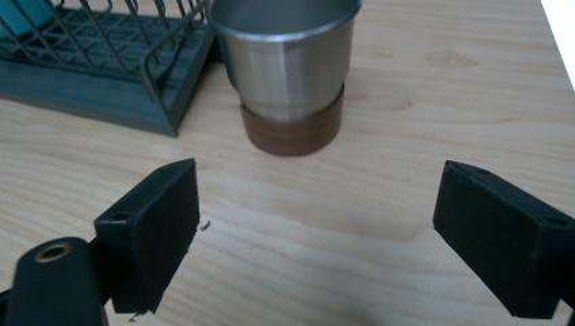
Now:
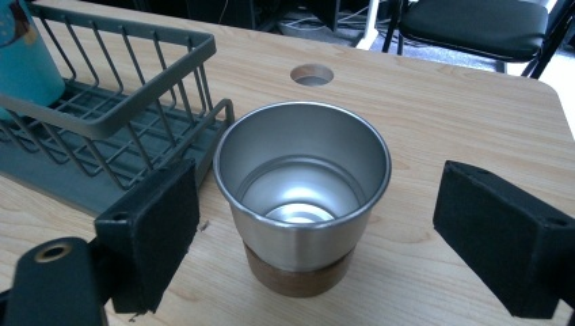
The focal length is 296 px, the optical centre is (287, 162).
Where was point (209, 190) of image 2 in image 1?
[207, 91]
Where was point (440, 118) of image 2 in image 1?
[420, 16]
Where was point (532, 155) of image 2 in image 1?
[506, 35]
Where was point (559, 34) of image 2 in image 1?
out of view
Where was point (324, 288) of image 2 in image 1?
[318, 145]
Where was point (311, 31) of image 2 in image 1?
out of view
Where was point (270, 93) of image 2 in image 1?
hidden
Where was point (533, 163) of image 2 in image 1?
[507, 42]
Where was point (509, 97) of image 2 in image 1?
out of view
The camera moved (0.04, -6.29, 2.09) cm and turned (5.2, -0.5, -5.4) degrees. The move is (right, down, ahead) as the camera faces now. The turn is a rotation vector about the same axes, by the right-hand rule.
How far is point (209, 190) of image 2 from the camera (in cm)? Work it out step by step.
Same point in image 1: (207, 91)
Lens distortion: small
Corrected for the turn = (207, 91) rotated by (-5.2, 0.5, 5.4) degrees = (217, 112)
Parallax in y = 112 - 190 = -78 px
Pixels from centre = 112 - 162 = -50 px
Depth = (focal length * move down - pixels from centre * move ahead) / parallax = (296 * (-6.29) - (-50) * 2.09) / (-78) = (-1861.84 - (-104.5)) / (-78) = -1757.34 / (-78) = 22.5 cm
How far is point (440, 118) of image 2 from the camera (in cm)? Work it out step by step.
Same point in image 1: (420, 16)
Lens distortion: small
Corrected for the turn = (420, 16) rotated by (-5.2, 0.5, 5.4) degrees = (430, 60)
Parallax in y = 60 - 118 = -58 px
Pixels from centre = 60 - 162 = -102 px
Depth = (focal length * move down - pixels from centre * move ahead) / parallax = (296 * (-6.29) - (-102) * 2.09) / (-58) = (-1861.84 - (-213.18)) / (-58) = -1648.66 / (-58) = 28.4 cm
